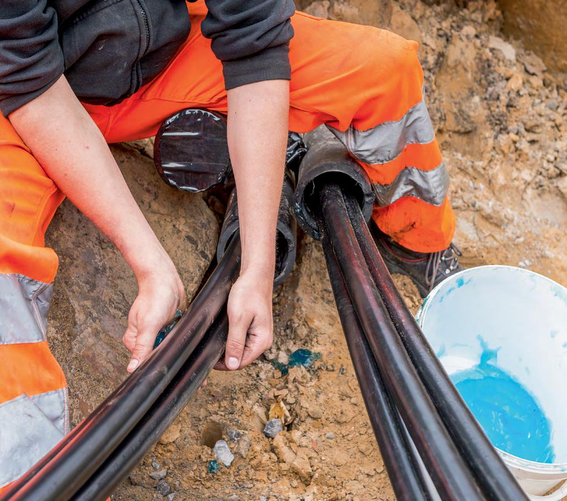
Query: The work boot — depth?
Result: Around 5.9 feet.
